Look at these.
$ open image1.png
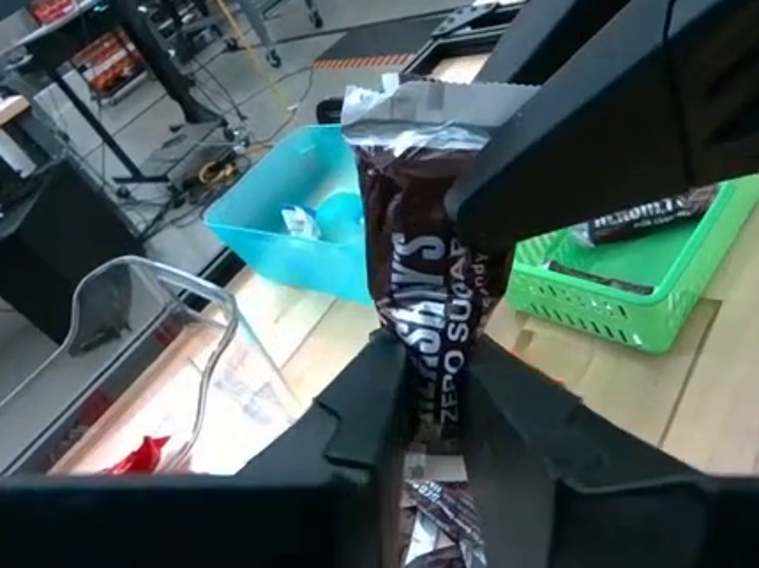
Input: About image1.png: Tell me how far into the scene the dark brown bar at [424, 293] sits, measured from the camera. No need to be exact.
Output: 4 inches
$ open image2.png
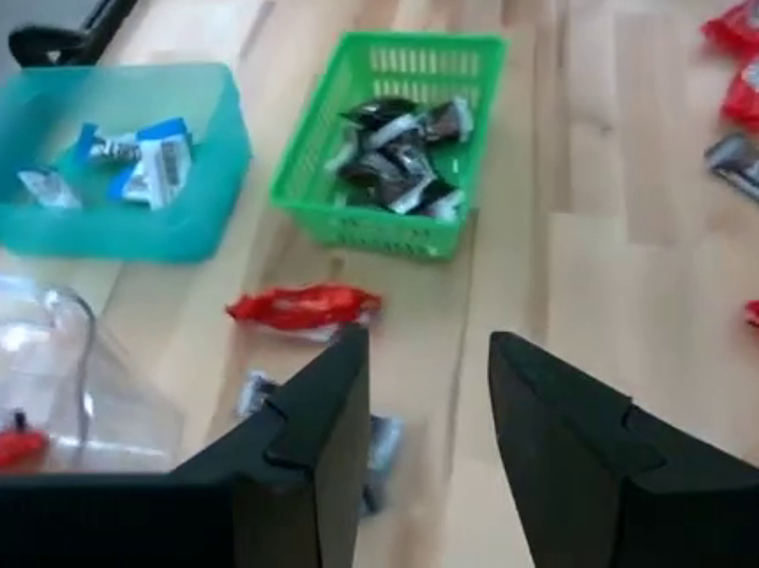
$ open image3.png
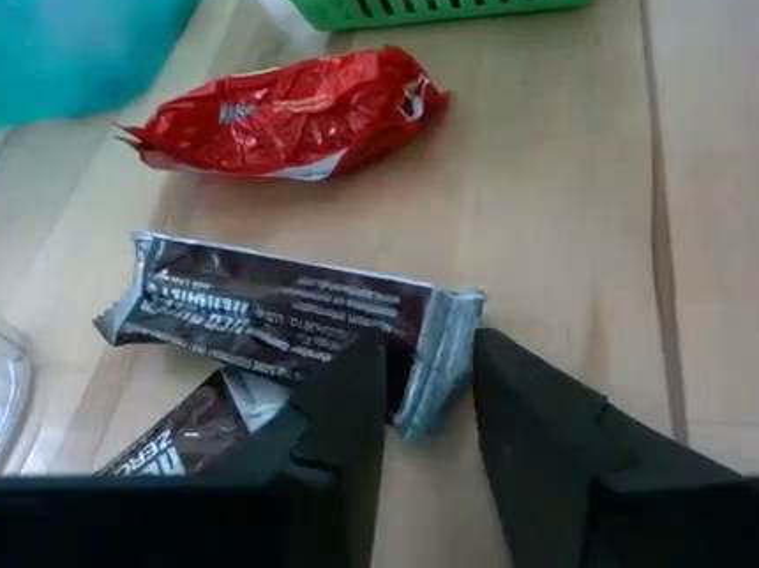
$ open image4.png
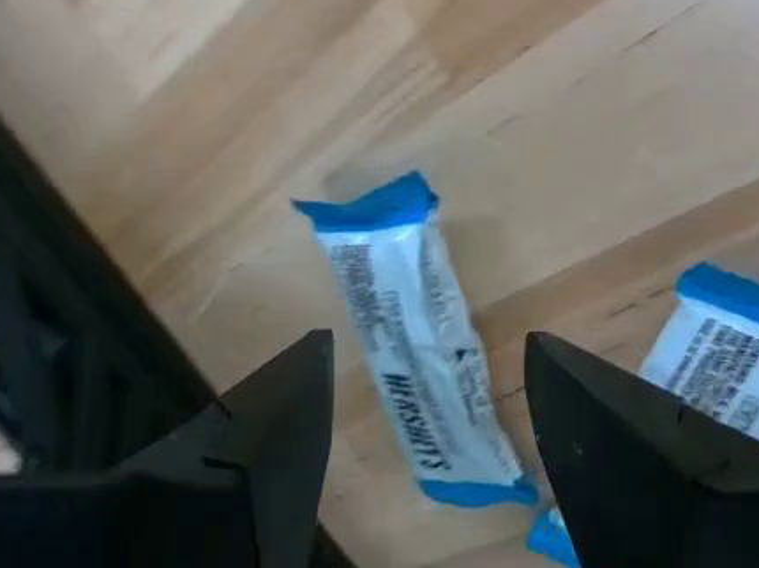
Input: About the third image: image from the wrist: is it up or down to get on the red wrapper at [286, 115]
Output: Up
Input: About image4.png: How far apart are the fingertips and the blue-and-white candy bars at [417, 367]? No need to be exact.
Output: 1 inch
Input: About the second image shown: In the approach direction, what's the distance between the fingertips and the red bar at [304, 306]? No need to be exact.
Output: 8 inches
